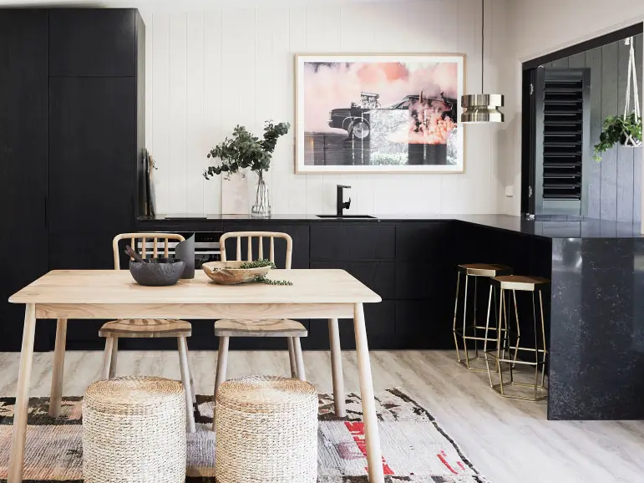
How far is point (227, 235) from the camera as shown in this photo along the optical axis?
3838 mm

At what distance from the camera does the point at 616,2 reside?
415 cm

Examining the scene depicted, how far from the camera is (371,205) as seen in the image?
559 centimetres

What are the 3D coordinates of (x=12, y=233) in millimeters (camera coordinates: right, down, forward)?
(-2122, -48, 4724)

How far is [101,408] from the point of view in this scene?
2548 mm

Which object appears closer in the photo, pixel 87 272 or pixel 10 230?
pixel 87 272

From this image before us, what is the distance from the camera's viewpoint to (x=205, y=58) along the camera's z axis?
535cm

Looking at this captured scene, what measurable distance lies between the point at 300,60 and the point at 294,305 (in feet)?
10.2

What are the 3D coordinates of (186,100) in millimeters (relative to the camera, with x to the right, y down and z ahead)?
(-1028, -1071, 5338)

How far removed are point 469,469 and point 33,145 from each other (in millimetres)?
3400

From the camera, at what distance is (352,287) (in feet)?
9.92

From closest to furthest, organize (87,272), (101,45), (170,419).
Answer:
(170,419), (87,272), (101,45)

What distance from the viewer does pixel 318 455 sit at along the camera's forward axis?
3147 mm

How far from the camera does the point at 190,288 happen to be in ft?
9.47

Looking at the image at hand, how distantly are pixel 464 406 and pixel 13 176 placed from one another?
3.21 meters

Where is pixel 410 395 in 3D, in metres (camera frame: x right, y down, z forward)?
(0.47, 0.84, 4.10)

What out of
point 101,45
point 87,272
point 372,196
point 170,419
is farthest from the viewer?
point 372,196

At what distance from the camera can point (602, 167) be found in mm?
6250

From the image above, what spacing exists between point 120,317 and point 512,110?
382 centimetres

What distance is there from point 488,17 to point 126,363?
12.1ft

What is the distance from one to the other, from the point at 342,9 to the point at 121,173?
2.11 meters
